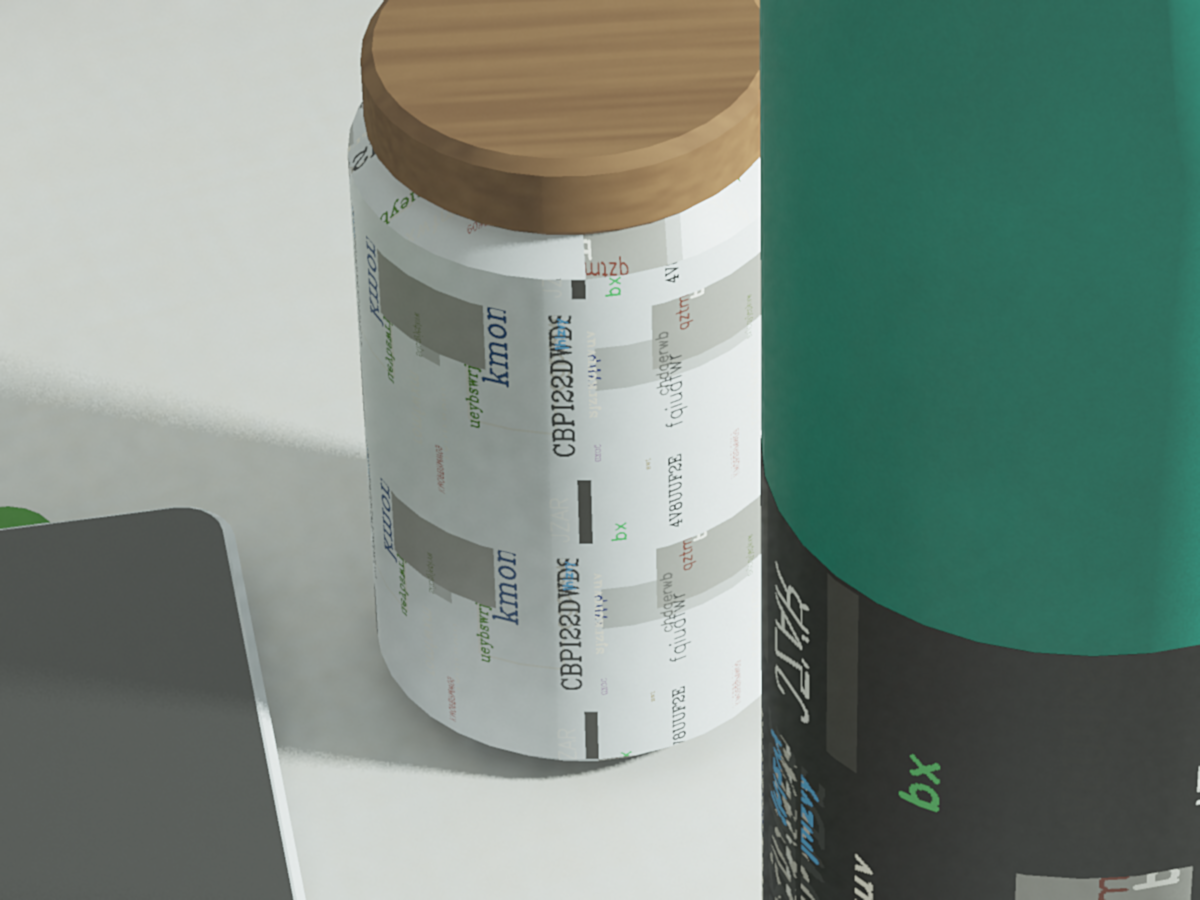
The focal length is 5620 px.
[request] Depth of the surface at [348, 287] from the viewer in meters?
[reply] 1.051m
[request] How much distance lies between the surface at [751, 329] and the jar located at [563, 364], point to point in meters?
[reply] 0.033m
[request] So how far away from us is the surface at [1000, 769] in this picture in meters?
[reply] 0.753m
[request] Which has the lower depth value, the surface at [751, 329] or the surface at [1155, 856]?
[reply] The surface at [1155, 856]
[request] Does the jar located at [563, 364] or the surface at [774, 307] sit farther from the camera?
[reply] The jar located at [563, 364]
